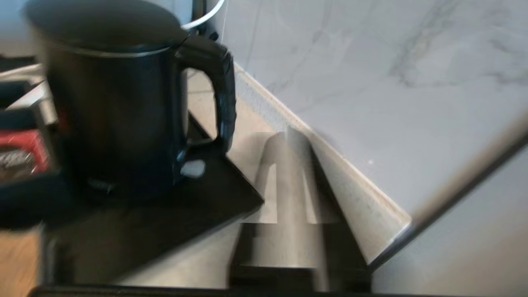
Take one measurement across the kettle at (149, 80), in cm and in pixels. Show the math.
Physical size ≈ 15.9 cm
Endpoints: (55, 108), (232, 56)
Size in the image = √((232 - 55)² + (108 - 56)²) = 184 px
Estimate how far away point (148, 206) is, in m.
0.315
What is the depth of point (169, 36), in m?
0.226
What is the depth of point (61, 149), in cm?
27.0
